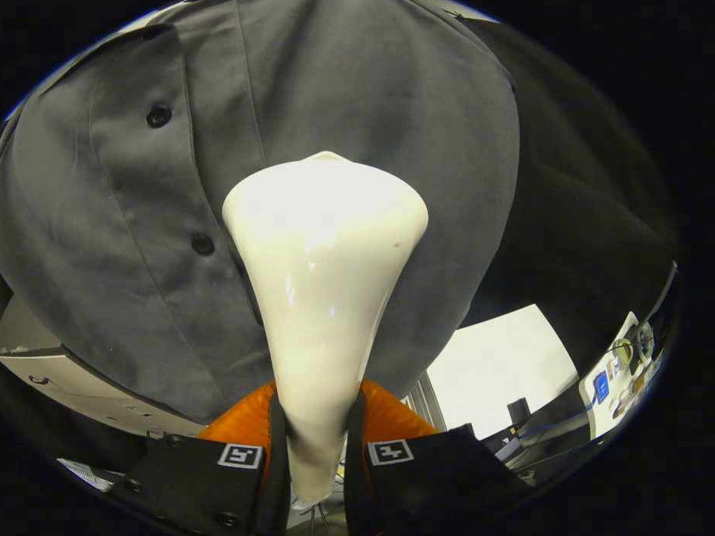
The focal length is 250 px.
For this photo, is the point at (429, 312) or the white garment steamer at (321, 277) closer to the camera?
the white garment steamer at (321, 277)
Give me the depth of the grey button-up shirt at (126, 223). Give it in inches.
4.2 in
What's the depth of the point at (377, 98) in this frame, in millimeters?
122 mm
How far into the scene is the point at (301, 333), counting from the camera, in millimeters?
104 mm
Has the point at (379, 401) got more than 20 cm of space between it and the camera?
no
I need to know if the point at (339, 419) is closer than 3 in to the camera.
no
